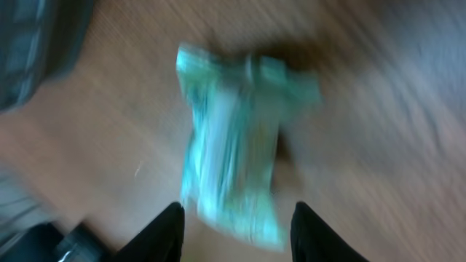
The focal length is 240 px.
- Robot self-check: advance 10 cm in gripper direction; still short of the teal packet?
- no
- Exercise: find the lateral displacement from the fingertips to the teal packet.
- right 0.6 cm
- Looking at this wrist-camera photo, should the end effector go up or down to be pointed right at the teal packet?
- up
